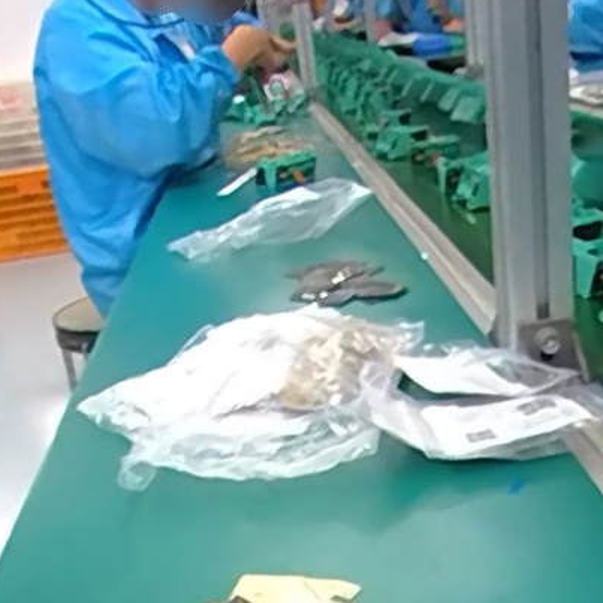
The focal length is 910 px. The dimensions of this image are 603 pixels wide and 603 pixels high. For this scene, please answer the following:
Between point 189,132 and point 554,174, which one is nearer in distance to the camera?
point 554,174

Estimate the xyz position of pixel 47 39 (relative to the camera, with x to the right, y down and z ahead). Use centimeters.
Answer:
(-39.8, -41.0, 146.4)

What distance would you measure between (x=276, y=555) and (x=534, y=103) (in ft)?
0.97

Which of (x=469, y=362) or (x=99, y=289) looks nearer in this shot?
(x=469, y=362)

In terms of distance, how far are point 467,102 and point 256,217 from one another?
33.36 inches

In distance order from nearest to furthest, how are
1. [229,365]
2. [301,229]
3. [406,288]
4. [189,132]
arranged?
[229,365] < [406,288] < [301,229] < [189,132]

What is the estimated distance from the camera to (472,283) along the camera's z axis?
0.78 meters

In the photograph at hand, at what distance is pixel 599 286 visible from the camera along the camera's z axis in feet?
2.32

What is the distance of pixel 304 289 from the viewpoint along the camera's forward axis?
2.655 ft

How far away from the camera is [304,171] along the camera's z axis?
4.289 ft

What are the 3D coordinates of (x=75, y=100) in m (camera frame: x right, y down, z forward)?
(-0.353, -0.313, 1.457)

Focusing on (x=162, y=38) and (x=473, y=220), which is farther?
(x=162, y=38)

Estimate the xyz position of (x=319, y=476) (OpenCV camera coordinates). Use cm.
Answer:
(0.9, 9.1, 47.0)

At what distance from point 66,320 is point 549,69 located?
1364 mm

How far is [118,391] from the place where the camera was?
1.997 ft

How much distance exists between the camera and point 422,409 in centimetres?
51.2

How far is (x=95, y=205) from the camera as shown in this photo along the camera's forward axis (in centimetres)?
151.1

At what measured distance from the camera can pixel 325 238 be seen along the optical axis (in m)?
0.98

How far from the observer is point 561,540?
1.314ft

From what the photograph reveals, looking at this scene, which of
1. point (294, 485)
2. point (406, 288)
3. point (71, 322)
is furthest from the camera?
point (71, 322)

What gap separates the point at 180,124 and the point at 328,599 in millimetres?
1134

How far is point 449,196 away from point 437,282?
1.215 ft

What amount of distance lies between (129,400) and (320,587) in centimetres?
24.8
